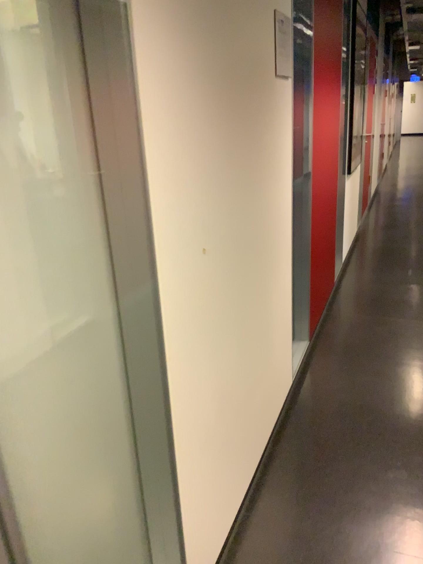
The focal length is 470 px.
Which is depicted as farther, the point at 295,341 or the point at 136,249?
the point at 295,341

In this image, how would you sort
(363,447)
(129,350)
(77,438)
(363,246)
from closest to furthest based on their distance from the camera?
(77,438) < (129,350) < (363,447) < (363,246)

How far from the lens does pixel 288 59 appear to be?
1910 mm

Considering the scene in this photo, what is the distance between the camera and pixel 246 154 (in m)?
1.49

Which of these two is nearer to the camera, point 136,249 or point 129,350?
point 136,249

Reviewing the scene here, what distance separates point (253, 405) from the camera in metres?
1.75

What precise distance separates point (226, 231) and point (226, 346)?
1.14 ft

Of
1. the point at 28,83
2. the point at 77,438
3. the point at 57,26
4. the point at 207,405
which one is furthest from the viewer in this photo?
the point at 207,405

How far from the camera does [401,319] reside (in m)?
3.20

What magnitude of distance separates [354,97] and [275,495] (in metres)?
3.92

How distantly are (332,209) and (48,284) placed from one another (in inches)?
99.8

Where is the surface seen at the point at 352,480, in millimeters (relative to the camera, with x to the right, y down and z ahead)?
(552, 796, 1835)

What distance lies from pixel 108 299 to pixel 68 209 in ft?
0.72

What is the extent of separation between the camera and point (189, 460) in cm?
123

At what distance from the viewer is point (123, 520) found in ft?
3.73

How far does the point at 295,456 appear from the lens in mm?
1981

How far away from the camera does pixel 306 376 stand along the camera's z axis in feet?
8.46

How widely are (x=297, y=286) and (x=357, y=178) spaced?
290cm

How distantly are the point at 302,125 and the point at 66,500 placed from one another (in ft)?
6.04

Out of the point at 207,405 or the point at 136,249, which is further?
the point at 207,405

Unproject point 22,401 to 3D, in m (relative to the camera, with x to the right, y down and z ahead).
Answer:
(-0.31, 0.21, 0.78)

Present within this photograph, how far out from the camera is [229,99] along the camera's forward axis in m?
1.31

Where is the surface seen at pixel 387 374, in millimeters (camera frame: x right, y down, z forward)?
(956, 532, 2543)
